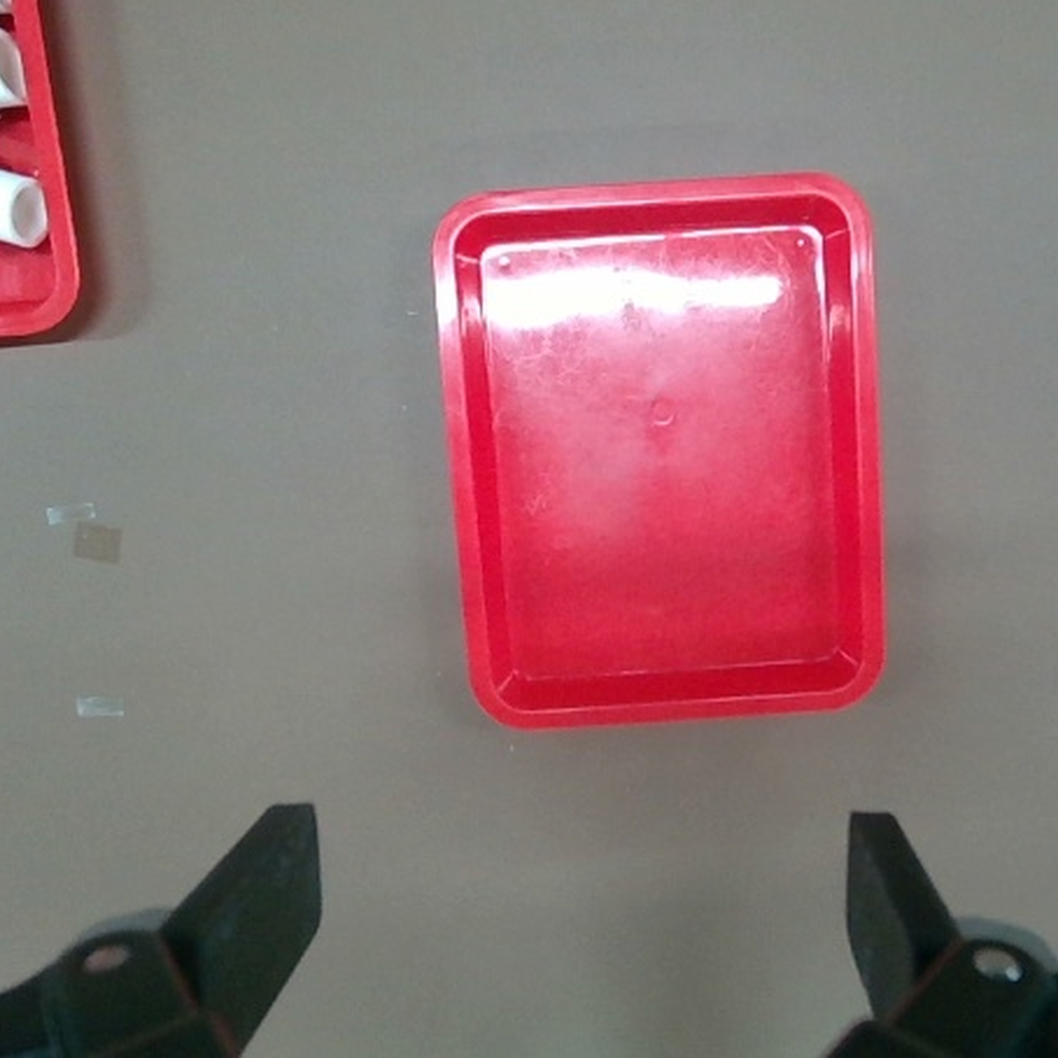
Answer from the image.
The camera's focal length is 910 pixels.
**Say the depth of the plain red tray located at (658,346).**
57.6 centimeters

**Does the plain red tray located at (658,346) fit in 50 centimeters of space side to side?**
Yes

